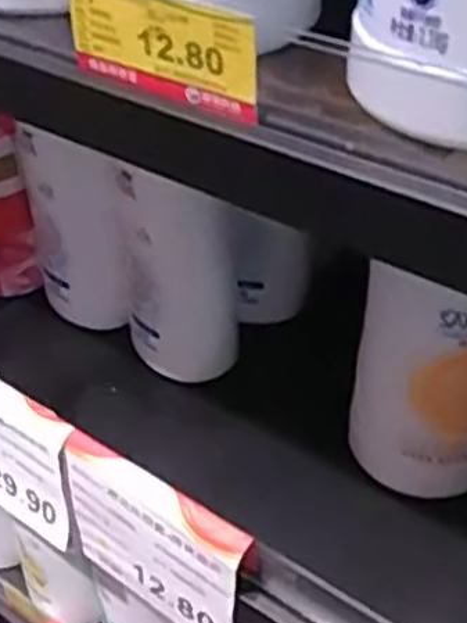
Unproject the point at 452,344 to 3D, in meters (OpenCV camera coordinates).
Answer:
(0.118, 0.018, 0.474)

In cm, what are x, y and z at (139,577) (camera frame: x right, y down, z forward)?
(-6.2, 17.4, 56.8)

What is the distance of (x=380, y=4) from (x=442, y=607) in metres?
0.34

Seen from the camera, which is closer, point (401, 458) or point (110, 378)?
point (401, 458)

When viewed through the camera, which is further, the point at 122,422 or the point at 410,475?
the point at 122,422

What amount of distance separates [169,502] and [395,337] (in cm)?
16.1

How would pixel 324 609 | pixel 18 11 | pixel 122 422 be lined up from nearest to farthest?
pixel 18 11
pixel 324 609
pixel 122 422

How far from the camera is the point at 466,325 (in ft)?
1.52

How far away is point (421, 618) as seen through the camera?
478mm

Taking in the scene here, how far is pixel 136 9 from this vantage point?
0.32 m

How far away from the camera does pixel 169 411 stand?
61.1cm

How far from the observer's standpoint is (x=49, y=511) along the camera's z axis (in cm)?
59.9

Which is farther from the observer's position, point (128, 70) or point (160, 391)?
point (160, 391)

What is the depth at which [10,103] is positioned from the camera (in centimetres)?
39.4

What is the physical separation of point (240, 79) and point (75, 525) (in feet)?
1.25

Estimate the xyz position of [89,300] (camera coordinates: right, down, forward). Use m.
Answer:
(-0.111, -0.009, 0.671)

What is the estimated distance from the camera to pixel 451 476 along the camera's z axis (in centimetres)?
54.1

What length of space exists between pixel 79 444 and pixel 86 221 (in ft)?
0.53

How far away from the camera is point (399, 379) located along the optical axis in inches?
19.77

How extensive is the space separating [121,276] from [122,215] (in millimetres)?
83

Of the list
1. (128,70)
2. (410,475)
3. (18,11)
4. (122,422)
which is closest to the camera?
(128,70)

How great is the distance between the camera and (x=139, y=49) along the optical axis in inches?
13.12

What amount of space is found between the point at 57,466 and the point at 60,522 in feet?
0.19
